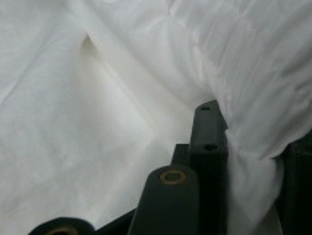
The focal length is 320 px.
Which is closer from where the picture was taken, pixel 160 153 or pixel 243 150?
pixel 243 150

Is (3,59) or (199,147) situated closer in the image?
(199,147)

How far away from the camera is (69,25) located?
0.169 meters

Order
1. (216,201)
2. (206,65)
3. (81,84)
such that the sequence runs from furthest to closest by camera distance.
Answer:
(81,84), (206,65), (216,201)

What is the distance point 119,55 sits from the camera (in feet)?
0.483

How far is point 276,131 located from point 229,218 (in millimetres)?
26

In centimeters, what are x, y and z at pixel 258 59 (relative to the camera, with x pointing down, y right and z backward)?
(-1.6, 2.9, -8.5)

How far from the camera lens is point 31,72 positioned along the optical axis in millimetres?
157

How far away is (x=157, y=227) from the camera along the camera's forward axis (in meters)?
0.057

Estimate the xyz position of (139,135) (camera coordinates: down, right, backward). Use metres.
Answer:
(0.008, -0.006, -0.141)

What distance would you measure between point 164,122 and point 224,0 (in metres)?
0.055

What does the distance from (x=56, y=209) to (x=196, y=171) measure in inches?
2.55

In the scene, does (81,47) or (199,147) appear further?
(81,47)

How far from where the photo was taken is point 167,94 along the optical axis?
0.432 ft

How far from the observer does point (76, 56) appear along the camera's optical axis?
161 millimetres

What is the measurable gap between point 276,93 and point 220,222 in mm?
36

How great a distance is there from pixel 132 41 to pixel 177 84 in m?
0.029

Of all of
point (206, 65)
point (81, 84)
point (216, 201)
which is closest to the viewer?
point (216, 201)

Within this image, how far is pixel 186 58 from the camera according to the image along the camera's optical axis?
119mm

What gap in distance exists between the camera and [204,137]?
0.270 ft

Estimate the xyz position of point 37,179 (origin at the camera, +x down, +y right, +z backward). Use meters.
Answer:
(0.023, -0.042, -0.126)

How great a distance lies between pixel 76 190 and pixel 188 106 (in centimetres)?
5.1

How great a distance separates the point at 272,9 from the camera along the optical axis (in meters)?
0.084
